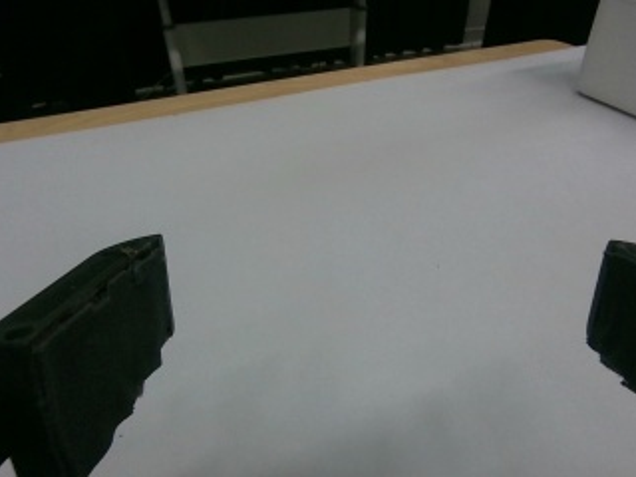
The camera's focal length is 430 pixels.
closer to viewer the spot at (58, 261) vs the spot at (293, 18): The spot at (58, 261)
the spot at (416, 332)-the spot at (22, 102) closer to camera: The spot at (416, 332)
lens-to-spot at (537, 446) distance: 0.16 m
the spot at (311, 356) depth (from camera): 0.19 m
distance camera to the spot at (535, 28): 1.26 m
